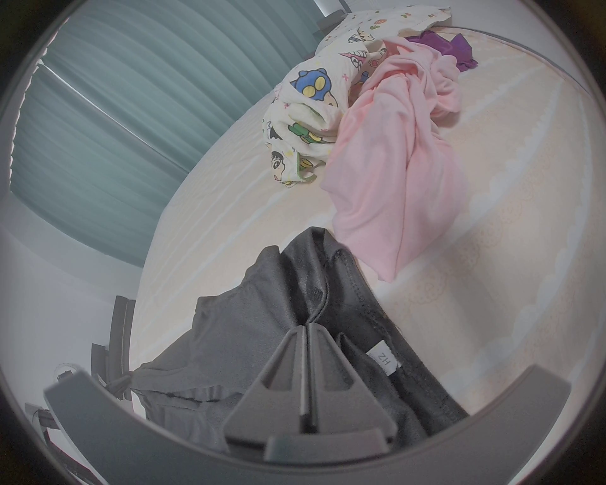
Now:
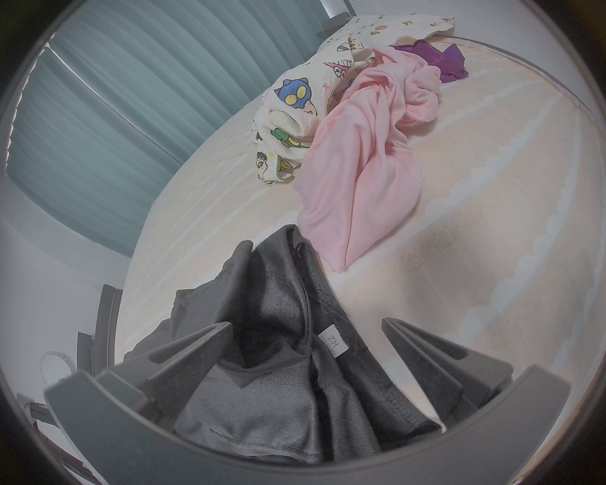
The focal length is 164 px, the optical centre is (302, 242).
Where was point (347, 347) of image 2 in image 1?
[399, 364]
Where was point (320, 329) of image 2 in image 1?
[368, 346]
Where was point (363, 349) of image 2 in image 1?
[417, 365]
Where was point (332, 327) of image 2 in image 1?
[382, 343]
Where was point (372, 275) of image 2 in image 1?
[423, 281]
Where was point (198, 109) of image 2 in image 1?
[201, 117]
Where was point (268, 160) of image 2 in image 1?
[285, 159]
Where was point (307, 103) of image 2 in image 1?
[326, 95]
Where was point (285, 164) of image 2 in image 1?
[305, 163]
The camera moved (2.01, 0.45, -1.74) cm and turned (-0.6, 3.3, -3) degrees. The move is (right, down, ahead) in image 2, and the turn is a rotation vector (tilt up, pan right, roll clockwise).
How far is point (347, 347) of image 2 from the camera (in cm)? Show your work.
Match in image 1: (399, 364)
Lens distortion: too large to triangulate
Depth by eye ≈ 9.7 cm
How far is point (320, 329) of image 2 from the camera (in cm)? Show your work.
Match in image 1: (368, 346)
Lens distortion: too large to triangulate
Depth by eye ≈ 11.0 cm
